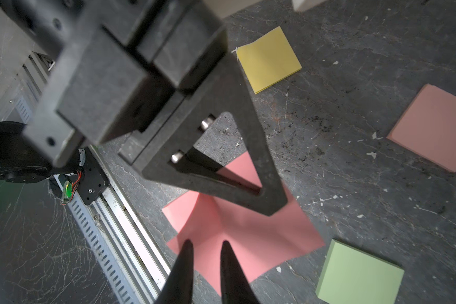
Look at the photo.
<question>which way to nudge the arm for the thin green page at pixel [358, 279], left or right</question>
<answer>right</answer>
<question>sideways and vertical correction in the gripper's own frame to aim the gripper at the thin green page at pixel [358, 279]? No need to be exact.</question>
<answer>right 8 inches and down 6 inches</answer>
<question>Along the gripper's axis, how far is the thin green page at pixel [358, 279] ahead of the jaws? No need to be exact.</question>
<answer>3 inches</answer>
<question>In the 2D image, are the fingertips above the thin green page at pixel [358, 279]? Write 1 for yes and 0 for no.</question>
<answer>1</answer>
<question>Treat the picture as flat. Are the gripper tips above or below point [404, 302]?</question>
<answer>above</answer>
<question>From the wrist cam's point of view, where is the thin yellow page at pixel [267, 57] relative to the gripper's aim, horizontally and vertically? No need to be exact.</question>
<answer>right 4 inches and up 3 inches</answer>
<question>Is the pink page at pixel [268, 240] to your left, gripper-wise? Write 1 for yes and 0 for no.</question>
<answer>0</answer>
